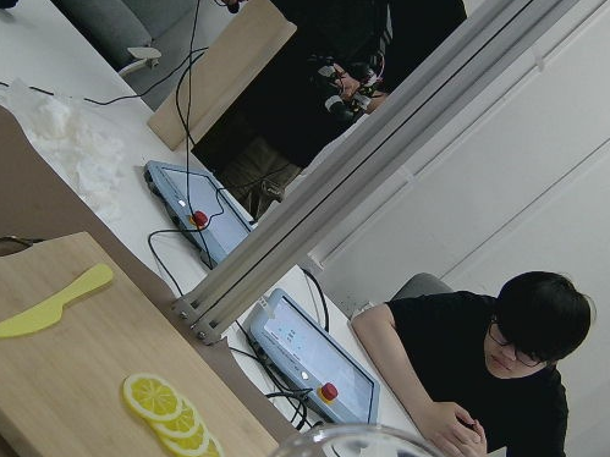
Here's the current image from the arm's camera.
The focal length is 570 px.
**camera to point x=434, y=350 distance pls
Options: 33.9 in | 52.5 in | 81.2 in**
52.5 in

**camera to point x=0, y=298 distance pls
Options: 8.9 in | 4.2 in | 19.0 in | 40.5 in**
19.0 in

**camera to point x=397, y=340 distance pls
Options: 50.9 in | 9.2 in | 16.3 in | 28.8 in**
50.9 in

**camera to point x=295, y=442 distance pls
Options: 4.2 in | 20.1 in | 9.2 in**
9.2 in

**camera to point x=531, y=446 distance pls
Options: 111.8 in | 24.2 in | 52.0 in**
52.0 in

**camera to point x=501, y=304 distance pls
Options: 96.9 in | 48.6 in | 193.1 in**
48.6 in

